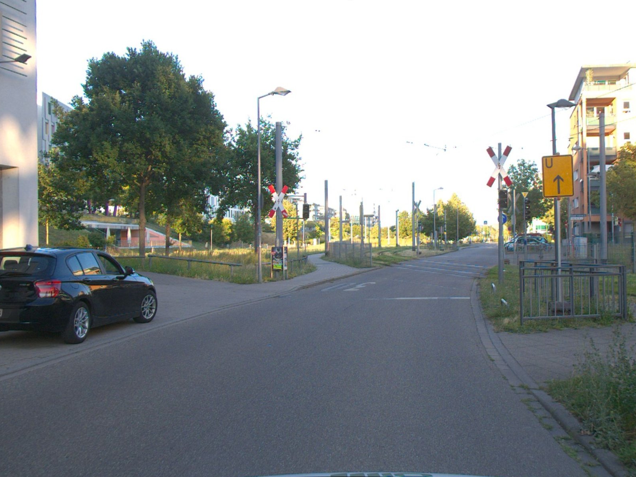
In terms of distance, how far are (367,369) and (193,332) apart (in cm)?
488

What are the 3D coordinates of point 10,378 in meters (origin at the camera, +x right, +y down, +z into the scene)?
(-3.65, 1.59, 7.81)

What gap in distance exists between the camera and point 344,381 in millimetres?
7374

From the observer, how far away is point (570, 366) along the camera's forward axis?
25.7 feet

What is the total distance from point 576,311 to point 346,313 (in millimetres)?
5059

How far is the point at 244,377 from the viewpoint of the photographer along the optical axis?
7685 millimetres

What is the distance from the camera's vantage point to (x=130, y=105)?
3167 centimetres

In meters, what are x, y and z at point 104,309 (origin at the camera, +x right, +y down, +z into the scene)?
(-3.46, 1.09, 10.62)

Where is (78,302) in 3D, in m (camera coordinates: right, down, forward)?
(-3.56, 0.91, 9.74)

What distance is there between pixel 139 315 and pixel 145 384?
519cm

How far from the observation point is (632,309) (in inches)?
527

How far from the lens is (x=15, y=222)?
2191 cm

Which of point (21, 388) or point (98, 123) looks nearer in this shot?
point (21, 388)

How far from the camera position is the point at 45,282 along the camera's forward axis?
9511 millimetres

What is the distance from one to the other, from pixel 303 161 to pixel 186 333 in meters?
37.8

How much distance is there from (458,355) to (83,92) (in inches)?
1136

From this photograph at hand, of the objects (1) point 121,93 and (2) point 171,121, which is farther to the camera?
(1) point 121,93

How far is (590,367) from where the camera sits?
5.14 meters

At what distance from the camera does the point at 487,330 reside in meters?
11.4

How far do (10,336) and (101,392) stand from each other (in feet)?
9.96

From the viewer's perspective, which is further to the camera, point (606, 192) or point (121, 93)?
point (606, 192)

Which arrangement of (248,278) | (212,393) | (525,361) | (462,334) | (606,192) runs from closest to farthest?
1. (212,393)
2. (525,361)
3. (462,334)
4. (248,278)
5. (606,192)

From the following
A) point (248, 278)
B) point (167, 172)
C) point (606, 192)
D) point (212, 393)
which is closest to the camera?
point (212, 393)
